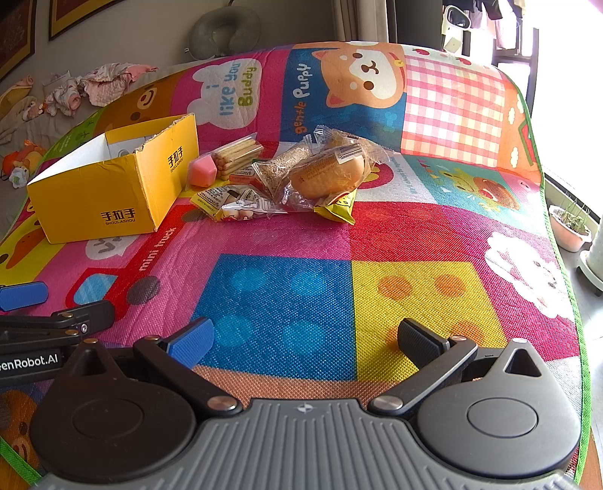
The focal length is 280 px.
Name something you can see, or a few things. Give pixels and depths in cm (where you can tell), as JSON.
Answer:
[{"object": "plant pot", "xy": [570, 226]}, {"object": "pink block", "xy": [202, 171], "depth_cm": 28.3}, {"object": "mat", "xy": [377, 245], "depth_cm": 20.9}, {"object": "biscuit stick pack", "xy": [237, 153], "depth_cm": 31.6}, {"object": "neck pillow", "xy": [226, 30], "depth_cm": 90.5}]

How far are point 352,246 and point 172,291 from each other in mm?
133

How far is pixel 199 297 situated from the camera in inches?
6.61

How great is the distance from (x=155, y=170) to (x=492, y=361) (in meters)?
0.28

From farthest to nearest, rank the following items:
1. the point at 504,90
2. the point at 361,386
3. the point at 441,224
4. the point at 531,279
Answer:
the point at 504,90, the point at 441,224, the point at 531,279, the point at 361,386

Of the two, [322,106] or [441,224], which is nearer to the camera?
[441,224]

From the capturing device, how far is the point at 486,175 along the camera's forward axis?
384 millimetres

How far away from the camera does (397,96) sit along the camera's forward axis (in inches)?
15.33

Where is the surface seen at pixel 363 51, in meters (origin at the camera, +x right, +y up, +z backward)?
(0.102, 0.350, -0.390)

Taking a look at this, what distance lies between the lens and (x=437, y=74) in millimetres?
374

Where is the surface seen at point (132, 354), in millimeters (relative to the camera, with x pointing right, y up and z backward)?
(-58, -34, -78)

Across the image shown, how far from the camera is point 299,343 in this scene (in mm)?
142

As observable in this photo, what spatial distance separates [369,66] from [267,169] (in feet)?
1.00

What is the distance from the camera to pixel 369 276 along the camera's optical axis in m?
0.18

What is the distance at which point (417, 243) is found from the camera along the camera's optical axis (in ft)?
0.68

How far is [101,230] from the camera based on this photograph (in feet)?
0.72

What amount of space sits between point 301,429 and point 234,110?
1.528 feet

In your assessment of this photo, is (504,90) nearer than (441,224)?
No
